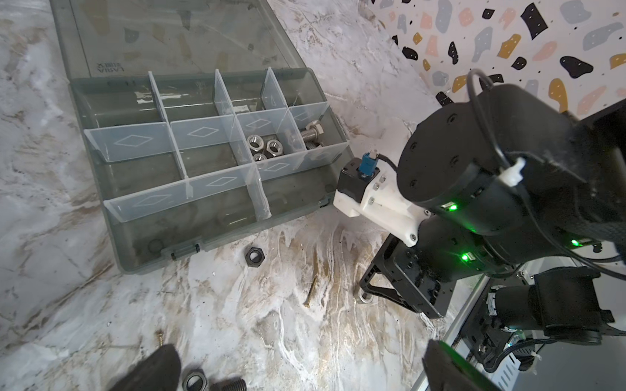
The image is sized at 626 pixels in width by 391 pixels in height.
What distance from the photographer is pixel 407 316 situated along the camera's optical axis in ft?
1.183

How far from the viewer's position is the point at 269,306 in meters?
0.291

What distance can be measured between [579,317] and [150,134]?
55.7 centimetres

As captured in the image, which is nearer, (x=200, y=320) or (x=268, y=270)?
(x=200, y=320)

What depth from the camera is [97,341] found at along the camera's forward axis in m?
0.218

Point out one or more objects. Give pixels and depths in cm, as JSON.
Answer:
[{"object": "silver bolt", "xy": [310, 133], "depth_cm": 37.2}, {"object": "black nut", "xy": [194, 381], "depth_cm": 23.5}]

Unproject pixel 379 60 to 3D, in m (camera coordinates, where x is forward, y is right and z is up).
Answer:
(0.571, 0.141, 0.269)

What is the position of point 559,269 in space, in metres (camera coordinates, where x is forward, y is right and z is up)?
(0.364, 0.351, -0.100)

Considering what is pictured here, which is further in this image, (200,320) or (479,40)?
(479,40)

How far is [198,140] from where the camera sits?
1.035 ft

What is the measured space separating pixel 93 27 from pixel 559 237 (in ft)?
1.718

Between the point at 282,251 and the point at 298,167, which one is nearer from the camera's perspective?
the point at 282,251

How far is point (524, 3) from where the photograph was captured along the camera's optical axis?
51.9 cm

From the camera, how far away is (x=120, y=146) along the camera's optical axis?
0.876 ft

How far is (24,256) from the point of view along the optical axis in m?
0.222

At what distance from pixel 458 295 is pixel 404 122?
1.037 ft

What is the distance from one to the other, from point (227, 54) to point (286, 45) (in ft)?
0.323

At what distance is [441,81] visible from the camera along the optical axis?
656 mm
